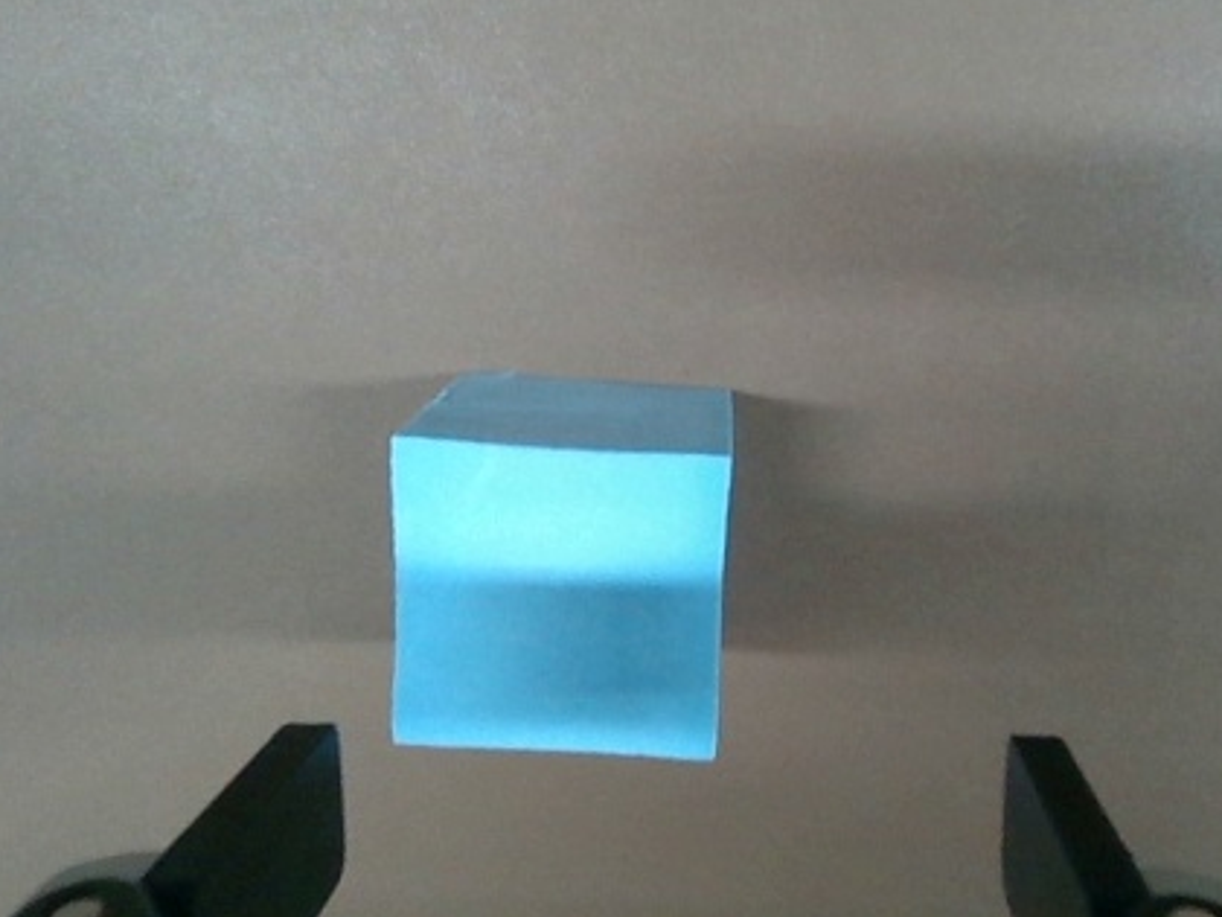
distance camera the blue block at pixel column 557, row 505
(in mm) That's 194 millimetres.
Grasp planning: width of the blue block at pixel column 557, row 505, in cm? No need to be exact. About 6 centimetres, judging by the image.
